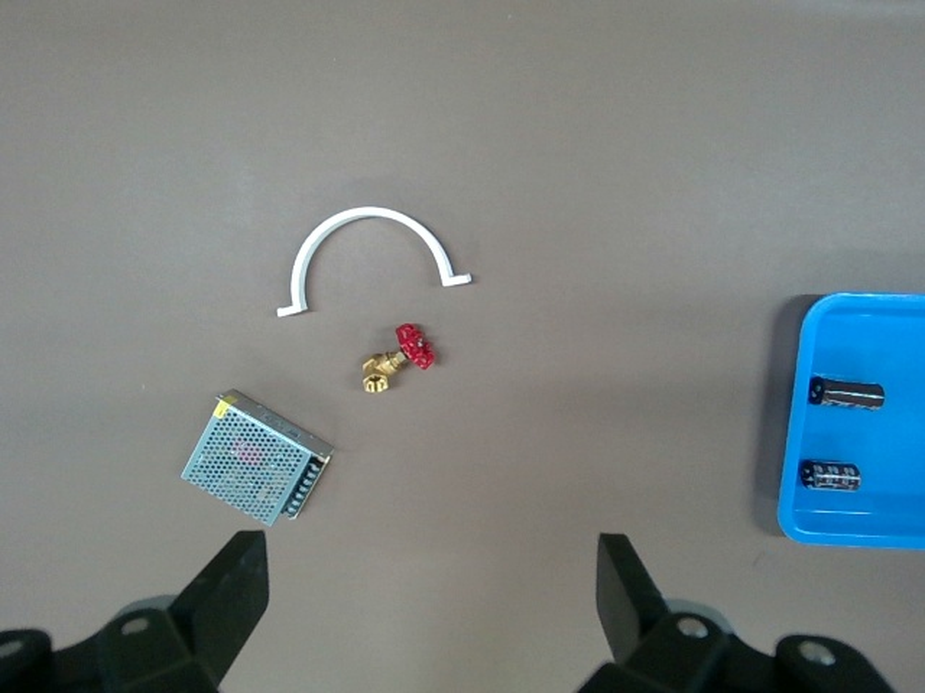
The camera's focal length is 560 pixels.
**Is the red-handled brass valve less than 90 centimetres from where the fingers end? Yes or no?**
yes

